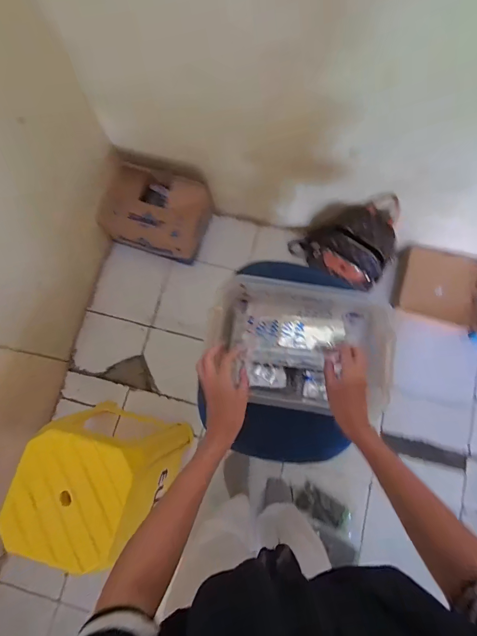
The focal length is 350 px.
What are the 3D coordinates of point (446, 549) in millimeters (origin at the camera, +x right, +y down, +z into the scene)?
(234, 260, 394)

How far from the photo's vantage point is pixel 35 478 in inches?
29.77

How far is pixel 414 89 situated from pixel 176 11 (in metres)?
0.586

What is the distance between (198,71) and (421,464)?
4.502ft

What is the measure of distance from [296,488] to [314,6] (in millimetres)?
1296

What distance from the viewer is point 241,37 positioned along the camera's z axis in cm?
81.0

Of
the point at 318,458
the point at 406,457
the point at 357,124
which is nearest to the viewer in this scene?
the point at 318,458

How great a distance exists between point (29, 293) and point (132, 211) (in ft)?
1.390

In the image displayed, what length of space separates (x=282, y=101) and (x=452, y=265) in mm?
784

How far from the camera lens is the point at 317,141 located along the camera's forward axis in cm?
97.1

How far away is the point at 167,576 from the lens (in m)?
0.382

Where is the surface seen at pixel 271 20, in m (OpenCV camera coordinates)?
(0.072, -0.659, 0.777)

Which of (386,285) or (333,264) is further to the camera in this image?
(386,285)

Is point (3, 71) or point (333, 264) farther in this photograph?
point (333, 264)

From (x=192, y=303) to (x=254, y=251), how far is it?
0.319 meters

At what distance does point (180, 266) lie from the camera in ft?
4.362

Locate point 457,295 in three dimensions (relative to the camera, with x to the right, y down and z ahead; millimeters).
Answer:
(759, -78, 1218)

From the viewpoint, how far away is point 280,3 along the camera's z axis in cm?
75.2

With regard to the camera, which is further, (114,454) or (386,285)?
(386,285)

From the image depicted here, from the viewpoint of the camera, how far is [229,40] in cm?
81.8

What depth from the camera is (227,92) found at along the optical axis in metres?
0.890

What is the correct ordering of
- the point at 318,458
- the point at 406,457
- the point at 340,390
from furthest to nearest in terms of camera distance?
the point at 406,457 > the point at 318,458 > the point at 340,390

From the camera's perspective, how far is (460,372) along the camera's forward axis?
125.8cm
